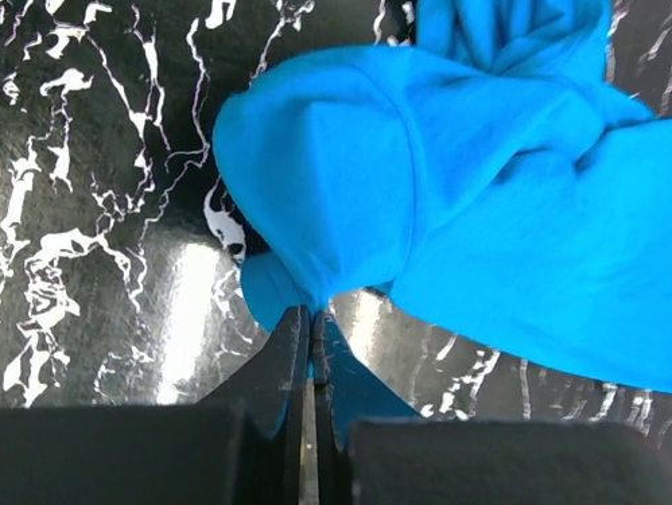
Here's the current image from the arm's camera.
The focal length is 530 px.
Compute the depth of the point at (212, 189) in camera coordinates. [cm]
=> About 28.0 cm from the camera.
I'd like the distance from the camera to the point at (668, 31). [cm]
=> The depth is 41.7 cm.
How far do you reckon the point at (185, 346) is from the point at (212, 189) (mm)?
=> I'd say 87 mm.
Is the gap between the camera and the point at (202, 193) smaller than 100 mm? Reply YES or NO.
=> NO
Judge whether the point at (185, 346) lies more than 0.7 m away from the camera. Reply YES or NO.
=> NO
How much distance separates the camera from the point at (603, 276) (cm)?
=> Depth: 40.4 cm.
